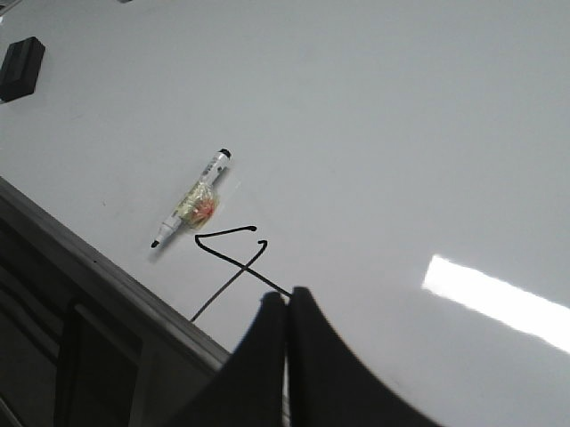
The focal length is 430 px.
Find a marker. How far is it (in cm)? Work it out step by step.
Pixel: (194, 209)
Opposite edges: (185, 195), (211, 216)
Size in the image = √((211 − 185)² + (216 − 195)²) = 33 px
Actual size ≈ 3.5 cm
Distance = focal length × actual size / size in the image = 430 × 3.5 / 33 = 45.6 cm
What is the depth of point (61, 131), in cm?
60.5
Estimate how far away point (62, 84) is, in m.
0.668
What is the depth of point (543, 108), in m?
0.433
